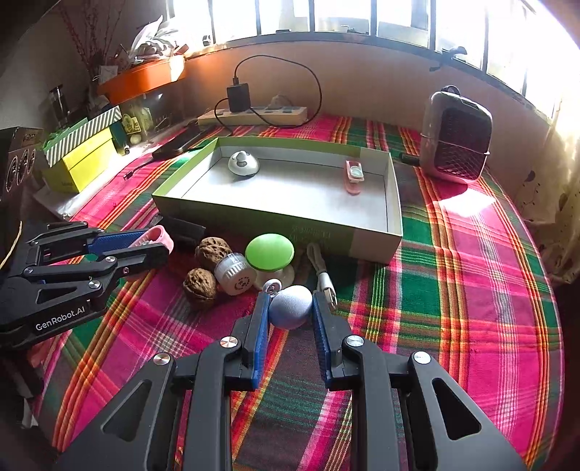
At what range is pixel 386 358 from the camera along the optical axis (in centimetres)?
7.0

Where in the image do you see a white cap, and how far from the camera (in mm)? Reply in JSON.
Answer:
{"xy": [235, 273], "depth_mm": 145}

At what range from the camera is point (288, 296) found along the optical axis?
10.8cm

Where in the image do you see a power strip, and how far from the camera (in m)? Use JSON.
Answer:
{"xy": [254, 116], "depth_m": 0.418}

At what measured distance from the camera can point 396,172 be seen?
0.280 meters

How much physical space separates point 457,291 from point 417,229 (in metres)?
0.078

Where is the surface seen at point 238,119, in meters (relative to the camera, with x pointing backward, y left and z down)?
(-0.430, 0.111, -0.273)

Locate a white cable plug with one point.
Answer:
[323, 270]

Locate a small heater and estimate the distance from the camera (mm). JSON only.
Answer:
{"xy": [455, 145], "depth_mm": 218}

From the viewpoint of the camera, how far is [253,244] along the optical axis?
0.511 feet

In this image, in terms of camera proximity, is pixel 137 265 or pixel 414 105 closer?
pixel 137 265

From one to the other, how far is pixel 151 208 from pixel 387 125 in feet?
1.652

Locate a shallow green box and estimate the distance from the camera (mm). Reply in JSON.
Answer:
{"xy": [254, 213], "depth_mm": 177}

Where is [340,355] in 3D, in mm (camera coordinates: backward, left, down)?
(-73, -19, 41)

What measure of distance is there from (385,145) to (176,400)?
0.428 metres

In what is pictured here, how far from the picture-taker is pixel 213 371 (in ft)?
0.204

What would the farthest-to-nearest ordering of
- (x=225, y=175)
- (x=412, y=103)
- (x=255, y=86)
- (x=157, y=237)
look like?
(x=255, y=86)
(x=412, y=103)
(x=225, y=175)
(x=157, y=237)

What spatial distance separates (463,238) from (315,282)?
0.177 meters

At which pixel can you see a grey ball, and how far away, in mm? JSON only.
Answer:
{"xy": [291, 307], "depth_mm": 106}

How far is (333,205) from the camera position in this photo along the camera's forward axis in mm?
228

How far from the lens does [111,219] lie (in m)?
0.242

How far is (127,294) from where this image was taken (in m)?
0.163

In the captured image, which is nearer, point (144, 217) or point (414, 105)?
point (144, 217)
